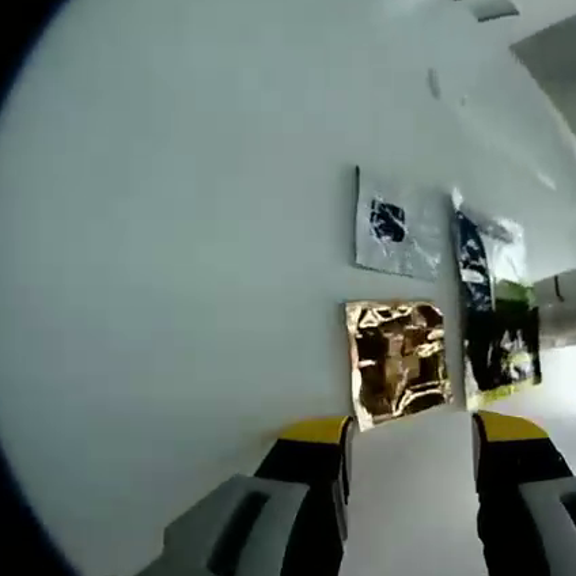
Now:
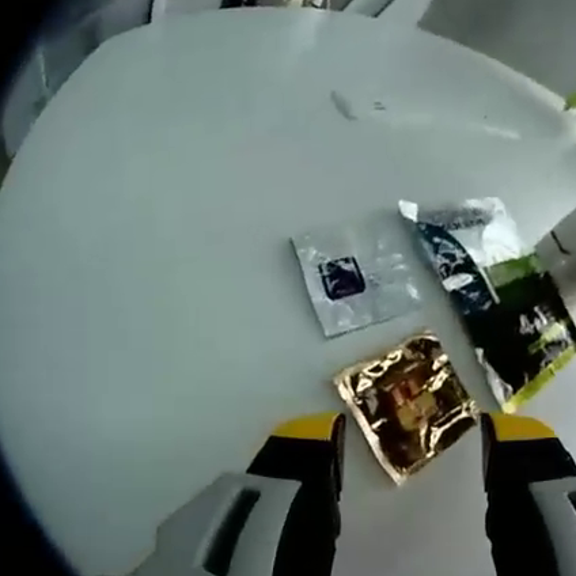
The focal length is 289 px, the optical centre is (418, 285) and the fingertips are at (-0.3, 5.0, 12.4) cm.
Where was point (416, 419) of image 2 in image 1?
[398, 375]
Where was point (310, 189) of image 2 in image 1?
[387, 137]
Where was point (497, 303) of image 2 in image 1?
[493, 311]
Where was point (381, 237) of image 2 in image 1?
[428, 206]
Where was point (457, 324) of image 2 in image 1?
[457, 311]
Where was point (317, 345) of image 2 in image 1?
[345, 267]
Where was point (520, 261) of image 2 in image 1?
[520, 288]
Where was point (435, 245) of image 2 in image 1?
[465, 237]
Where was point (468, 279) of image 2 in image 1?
[479, 278]
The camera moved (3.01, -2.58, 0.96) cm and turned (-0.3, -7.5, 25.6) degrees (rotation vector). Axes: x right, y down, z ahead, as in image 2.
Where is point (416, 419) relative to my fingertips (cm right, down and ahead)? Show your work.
Same point in image 1: (398, 375)
Lens distortion: small
Corrected for the turn = (398, 375) rotated by (0.3, 7.5, -25.6) degrees = (475, 366)
Disparity in x = 475 - 416 = 59 px
Pixels from centre = 475 - 418 = 57 px
Depth = (focal length * move right - pixels from centre * move ahead) / disparity = (289 * 3.01 - 57 * 0.96) / 59 = (869.89 - 54.72) / 59 = 815.17 / 59 = 13.8 cm
Right of the camera ≈ -0.1 cm
Down from the camera ≈ 6.9 cm
From the fingertips = (right, down, depth) - fingertips = (-0.1, 6.9, 13.8) - (-0.3, 5.0, 12.4) = (0.2, 1.9, 1.4) cm
Would closing now pinch that exact spot? no
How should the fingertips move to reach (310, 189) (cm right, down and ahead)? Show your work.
Same point in image 1: (387, 137)
Lens distortion: large, but it has little effect on this depth
Corrected for the turn = (387, 137) rotated by (0.3, 7.5, -25.6) degrees = (364, 157)
Disparity in x = 364 - 310 = 54 px
Pixels from centre = 364 - 418 = -54 px
Depth = (focal length * move right - pixels from centre * move ahead) / disparity = (289 * 3.01 - (-54) * 0.96) / 54 = (869.89 - (-51.84)) / 54 = 921.73 / 54 = 17.1 cm
Right of the camera ≈ -7.0 cm
Down from the camera ≈ -6.2 cm
From the fingertips = (right, down, depth) - fingertips = (-7.0, -6.2, 17.1) - (-0.3, 5.0, 12.4) = (-6.7, -11.2, 4.7) cm
Would closing now pinch that exact spot? no
